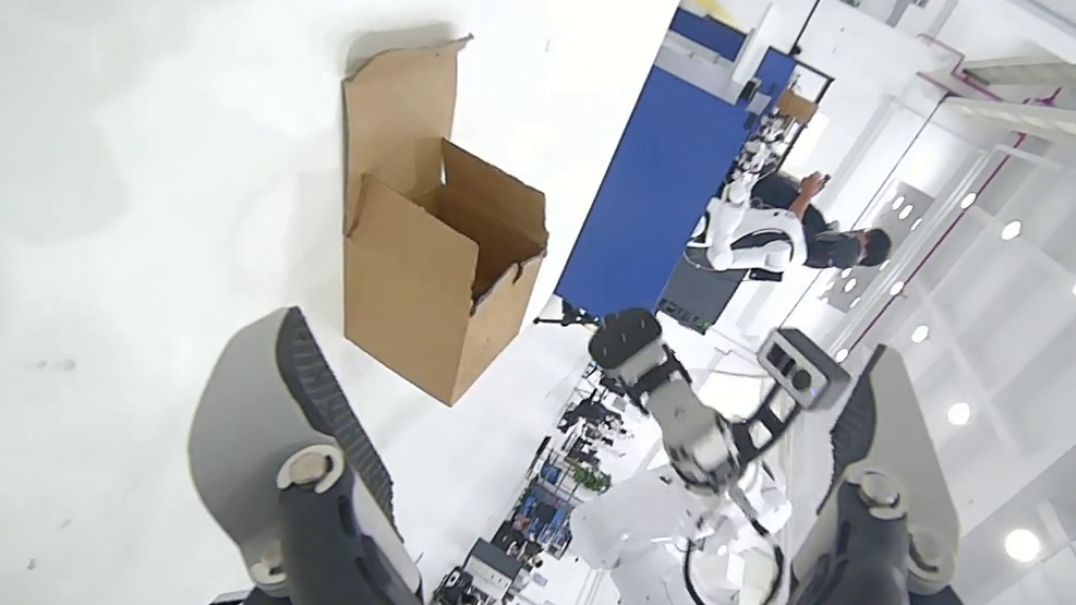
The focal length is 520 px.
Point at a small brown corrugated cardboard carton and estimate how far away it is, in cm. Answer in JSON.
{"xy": [442, 234], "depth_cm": 24.7}
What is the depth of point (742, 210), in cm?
228.9
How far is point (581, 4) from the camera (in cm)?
37.0
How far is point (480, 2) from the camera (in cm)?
26.4
